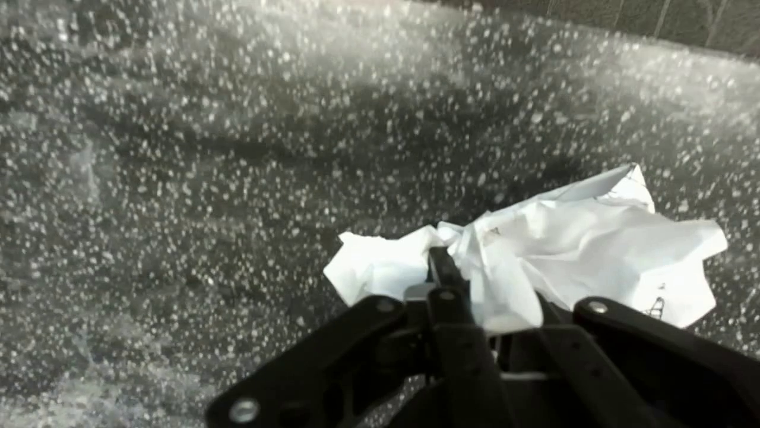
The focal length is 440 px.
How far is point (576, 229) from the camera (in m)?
0.148
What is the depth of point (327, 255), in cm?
18.2
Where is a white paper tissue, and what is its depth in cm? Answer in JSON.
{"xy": [582, 242], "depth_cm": 14.7}
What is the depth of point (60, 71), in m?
0.167
